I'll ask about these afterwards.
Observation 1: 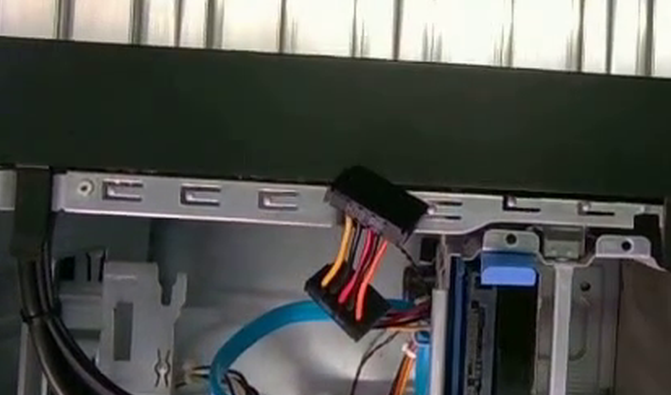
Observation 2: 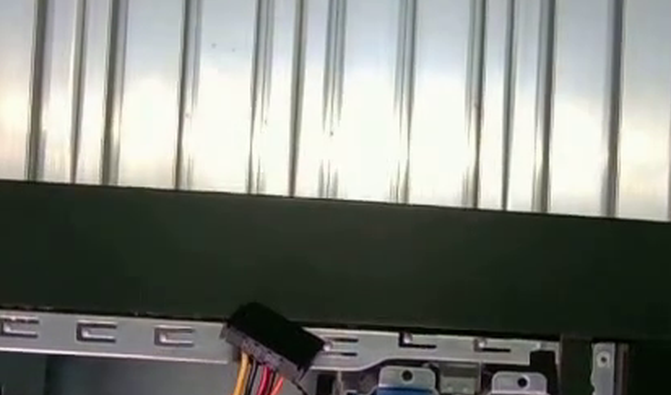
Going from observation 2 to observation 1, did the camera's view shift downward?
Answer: yes
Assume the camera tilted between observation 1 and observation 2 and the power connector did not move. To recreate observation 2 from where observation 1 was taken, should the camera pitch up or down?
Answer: up
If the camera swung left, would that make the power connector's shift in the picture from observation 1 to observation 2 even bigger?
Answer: no
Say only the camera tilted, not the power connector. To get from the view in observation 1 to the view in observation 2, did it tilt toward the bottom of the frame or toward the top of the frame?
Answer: toward the top of the frame
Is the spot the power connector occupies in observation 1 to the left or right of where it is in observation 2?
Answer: right
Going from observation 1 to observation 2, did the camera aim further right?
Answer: yes
